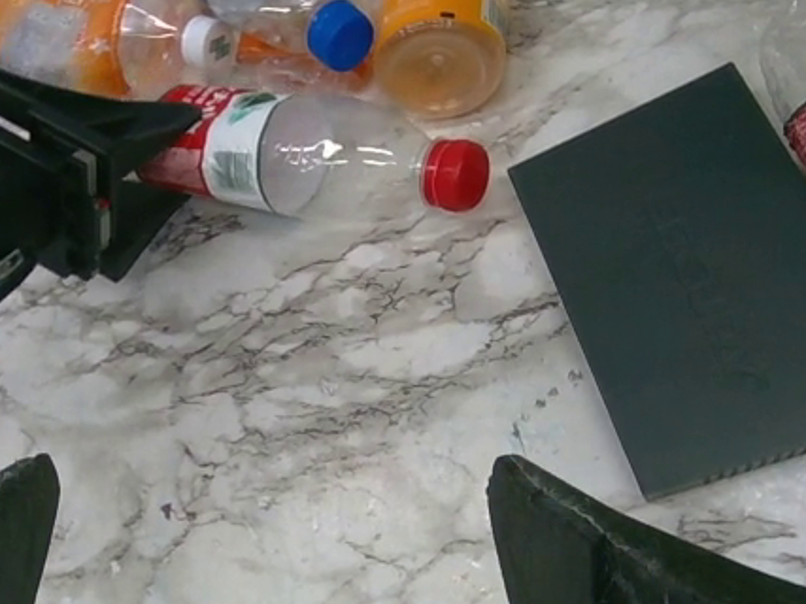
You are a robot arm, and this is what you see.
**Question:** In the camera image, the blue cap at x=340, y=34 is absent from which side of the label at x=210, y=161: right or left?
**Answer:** Left

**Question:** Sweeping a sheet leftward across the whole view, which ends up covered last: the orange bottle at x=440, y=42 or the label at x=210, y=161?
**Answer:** The label

